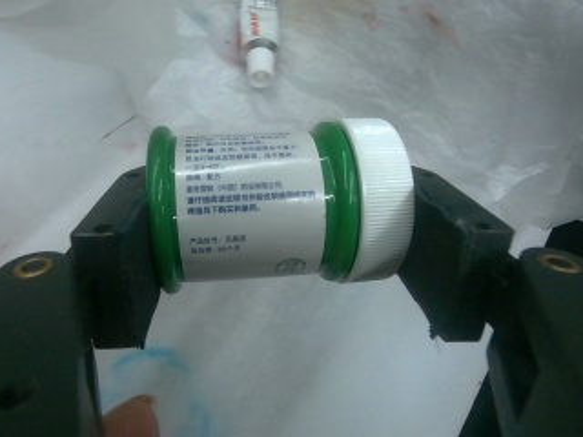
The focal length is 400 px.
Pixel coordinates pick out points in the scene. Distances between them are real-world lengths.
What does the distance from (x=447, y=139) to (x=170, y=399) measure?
194mm

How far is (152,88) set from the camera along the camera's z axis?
0.663 ft

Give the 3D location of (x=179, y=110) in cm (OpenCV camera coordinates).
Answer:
(-5.8, -5.6, 20.1)

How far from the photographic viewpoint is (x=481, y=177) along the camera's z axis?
224 millimetres

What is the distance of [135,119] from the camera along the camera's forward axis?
19.4 cm

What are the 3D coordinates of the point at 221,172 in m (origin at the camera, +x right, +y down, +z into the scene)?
(-0.014, -0.009, 0.075)

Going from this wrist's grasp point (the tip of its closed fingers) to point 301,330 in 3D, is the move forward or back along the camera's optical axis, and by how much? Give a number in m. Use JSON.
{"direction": "forward", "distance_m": 0.065}

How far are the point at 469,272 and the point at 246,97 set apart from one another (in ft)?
0.553

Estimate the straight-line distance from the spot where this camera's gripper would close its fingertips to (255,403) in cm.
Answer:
9.4

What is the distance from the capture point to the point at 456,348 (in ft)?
0.604

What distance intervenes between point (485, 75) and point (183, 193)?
244 mm

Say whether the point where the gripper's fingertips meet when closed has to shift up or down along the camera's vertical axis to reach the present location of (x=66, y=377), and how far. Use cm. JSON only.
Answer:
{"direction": "down", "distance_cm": 2.3}

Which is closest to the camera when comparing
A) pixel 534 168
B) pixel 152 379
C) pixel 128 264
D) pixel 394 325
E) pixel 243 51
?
pixel 128 264

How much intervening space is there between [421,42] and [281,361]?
211mm

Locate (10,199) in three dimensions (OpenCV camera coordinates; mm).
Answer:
(-126, -9, 166)

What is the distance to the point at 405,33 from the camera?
10.06 inches

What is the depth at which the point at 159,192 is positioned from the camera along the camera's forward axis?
0.239ft

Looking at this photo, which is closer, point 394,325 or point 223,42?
point 394,325

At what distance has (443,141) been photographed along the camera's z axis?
0.229 m

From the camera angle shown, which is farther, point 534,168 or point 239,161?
point 534,168

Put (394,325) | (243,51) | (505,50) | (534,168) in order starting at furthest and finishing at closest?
1. (505,50)
2. (534,168)
3. (243,51)
4. (394,325)

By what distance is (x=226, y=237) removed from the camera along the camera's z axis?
0.074 metres

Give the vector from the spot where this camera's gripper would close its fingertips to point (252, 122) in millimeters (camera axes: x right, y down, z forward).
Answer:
(-16, -46, 99)

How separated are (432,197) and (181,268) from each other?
51mm

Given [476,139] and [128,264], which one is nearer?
[128,264]

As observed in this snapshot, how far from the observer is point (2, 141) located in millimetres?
175

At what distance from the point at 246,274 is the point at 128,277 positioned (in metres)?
0.026
